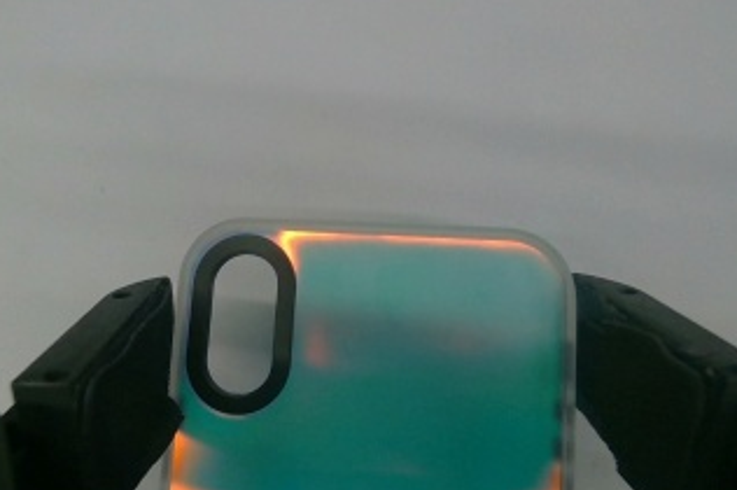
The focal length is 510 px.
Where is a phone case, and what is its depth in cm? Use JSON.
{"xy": [390, 451], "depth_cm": 8.5}
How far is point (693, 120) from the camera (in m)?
0.141
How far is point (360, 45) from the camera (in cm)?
15.0
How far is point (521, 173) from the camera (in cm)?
13.8
